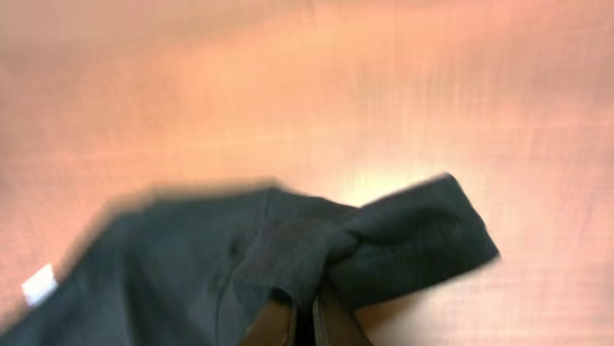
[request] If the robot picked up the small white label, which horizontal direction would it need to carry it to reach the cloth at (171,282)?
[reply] right
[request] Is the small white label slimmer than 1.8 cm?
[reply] no
